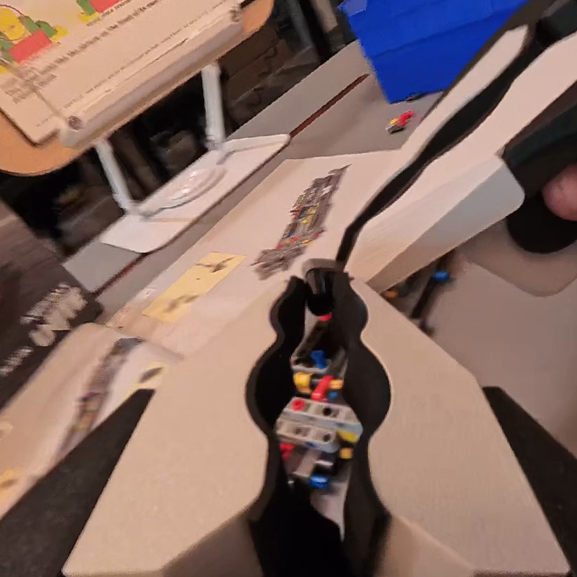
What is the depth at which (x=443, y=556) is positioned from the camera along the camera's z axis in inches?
2.40

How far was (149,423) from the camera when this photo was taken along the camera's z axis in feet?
0.29

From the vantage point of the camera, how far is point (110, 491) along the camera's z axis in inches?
2.92

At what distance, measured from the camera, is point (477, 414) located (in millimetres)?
86

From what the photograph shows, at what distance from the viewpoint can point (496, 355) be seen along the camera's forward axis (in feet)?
0.73

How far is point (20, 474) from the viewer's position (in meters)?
0.32

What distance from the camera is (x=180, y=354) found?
0.32 m

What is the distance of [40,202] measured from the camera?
2.17m

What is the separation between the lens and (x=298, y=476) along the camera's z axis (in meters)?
0.21
